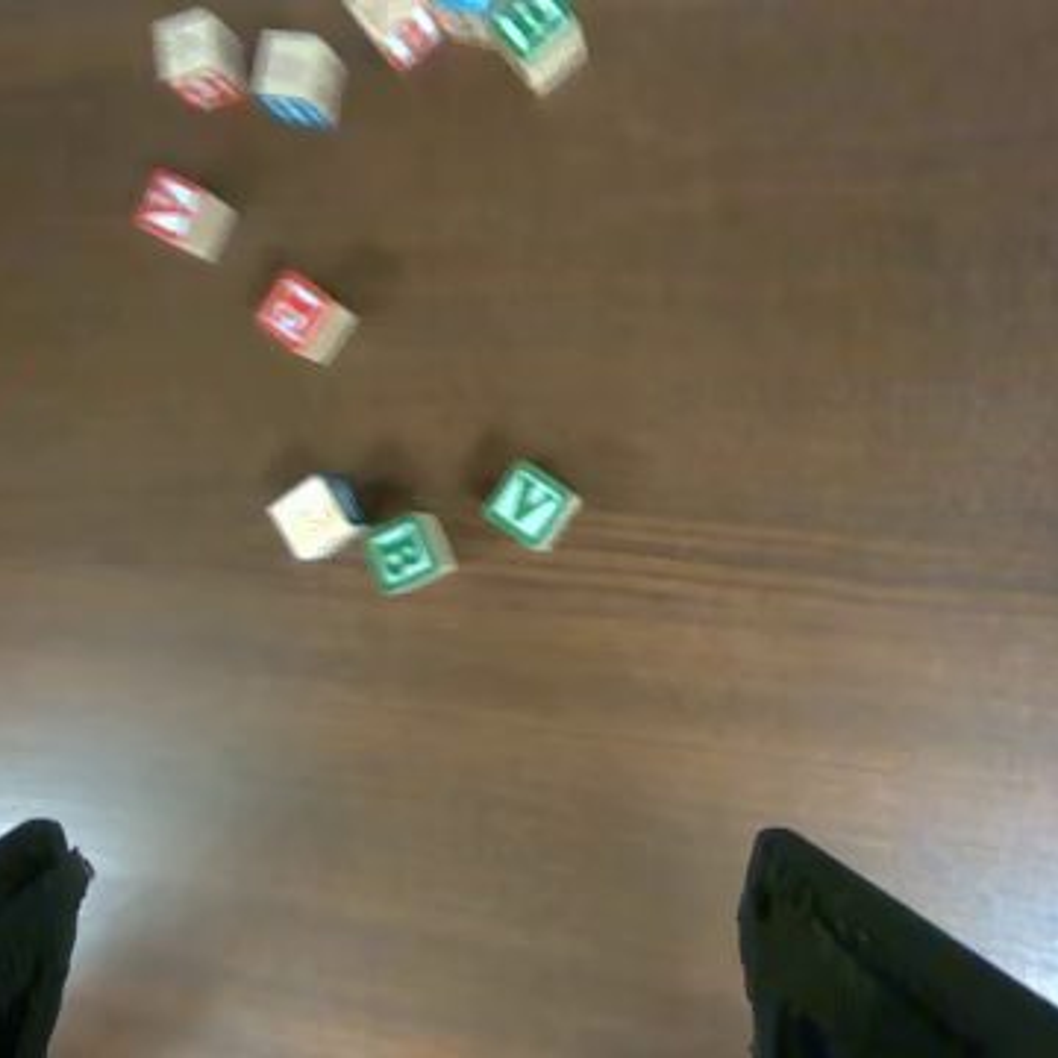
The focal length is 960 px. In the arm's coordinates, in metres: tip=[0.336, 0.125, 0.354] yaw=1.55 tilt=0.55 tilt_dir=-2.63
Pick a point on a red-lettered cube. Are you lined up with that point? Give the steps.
Red-lettered cube: pixel (304, 318)
Spot straight below the gripper: (640, 631)
Error right in the picture ≈ -0.153 m
Error up in the picture ≈ 0.147 m
Picture right, in the arm's axes = (cos(yaw), sin(yaw)) = (cos(1.55), sin(1.55)) = (0.021, 1.000)
Picture up, in the arm's axes = (-sin(yaw), cos(yaw)) = (-1.000, 0.021)
Move = error right * picture right + error up * picture up = -0.153 * (0.021, 1.000) + 0.147 * (-1.000, 0.021) = (-0.150, -0.150) m
Target = tip + move = (0.336, 0.125) + (-0.150, -0.150) = (0.186, -0.025) m
Length of the move = sqrt((-0.150)^2 + (-0.150)^2) = 0.212 m
Lined up (within 0.02 m)? 0.212 >= 0.02, so no
